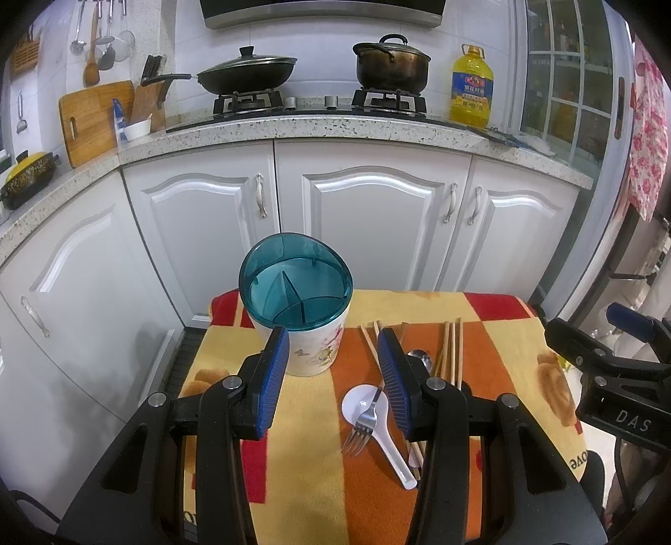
Input: How much distance separates the camera from the white plastic spoon at 380,424 (inches)?
Output: 9.9 inches.
Input: How far into the scene is the floral utensil holder at 308,344, counting from the camera (inches)?
Output: 9.9 inches.
Input: What distance separates the floral utensil holder at 308,344 from the white plastic spoon at 380,424 (inches)?
Output: 4.9 inches.
Input: Need depth of the wok at 245,76 from the camera. I need it in inches.
Output: 21.1 inches.
Input: Is the surface at 251,435 more distant from the camera than 2 inches?
Output: Yep.
Input: Tell me the distance between the camera and the surface at 295,129. I need it in inches.
Output: 17.5 inches.
